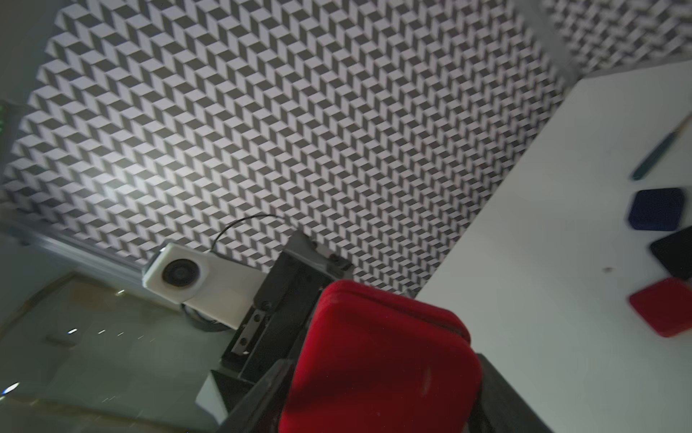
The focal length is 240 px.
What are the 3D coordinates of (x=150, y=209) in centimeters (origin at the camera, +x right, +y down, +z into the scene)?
(-49.0, -3.7, 55.0)

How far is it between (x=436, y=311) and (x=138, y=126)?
670mm

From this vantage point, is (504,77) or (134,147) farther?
(504,77)

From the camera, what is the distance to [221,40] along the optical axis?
45.5 cm

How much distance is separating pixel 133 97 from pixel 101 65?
0.061 meters

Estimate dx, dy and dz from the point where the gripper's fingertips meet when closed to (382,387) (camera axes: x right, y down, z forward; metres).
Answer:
(0.000, -0.007, -0.024)

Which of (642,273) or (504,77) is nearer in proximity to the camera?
(642,273)

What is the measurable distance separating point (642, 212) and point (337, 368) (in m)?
0.518

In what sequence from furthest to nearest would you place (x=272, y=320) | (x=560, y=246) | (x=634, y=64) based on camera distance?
1. (x=634, y=64)
2. (x=560, y=246)
3. (x=272, y=320)

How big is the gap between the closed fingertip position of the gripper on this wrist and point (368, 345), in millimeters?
31

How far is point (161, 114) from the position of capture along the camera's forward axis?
488mm

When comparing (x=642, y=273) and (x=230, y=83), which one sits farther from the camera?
(x=230, y=83)

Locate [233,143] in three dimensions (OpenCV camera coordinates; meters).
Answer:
(-0.285, -0.168, 0.524)

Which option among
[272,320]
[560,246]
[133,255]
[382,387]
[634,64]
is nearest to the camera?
[382,387]

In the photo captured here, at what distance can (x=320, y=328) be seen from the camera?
7.1cm

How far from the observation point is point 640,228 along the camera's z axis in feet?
1.185

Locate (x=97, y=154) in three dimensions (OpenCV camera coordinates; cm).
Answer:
(-55.2, -13.9, 49.8)

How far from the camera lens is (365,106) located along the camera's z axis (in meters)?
0.537

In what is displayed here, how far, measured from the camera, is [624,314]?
0.336 meters

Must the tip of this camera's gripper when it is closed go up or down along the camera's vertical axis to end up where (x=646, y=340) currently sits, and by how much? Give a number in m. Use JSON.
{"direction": "down", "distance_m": 0.085}

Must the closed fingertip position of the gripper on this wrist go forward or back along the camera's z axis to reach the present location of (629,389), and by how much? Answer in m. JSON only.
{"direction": "forward", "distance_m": 0.206}

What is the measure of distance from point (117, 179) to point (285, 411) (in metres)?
0.691

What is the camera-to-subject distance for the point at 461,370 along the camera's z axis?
0.225 feet

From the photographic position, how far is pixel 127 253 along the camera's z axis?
1.898 feet

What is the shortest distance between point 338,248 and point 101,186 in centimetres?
53.5

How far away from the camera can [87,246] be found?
0.545m

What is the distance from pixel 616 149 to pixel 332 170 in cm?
55.7
